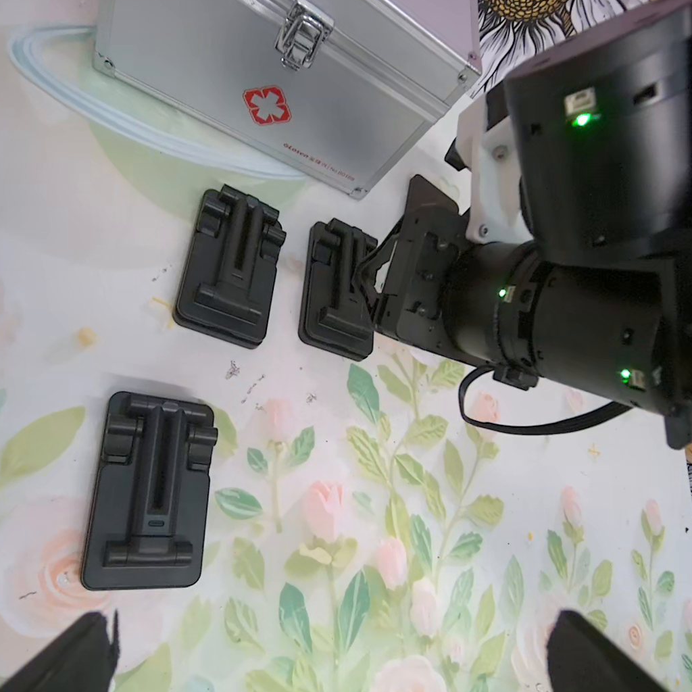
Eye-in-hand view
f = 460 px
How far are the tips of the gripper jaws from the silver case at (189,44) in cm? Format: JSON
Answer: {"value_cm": 38}
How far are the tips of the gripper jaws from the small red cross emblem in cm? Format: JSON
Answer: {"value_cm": 38}
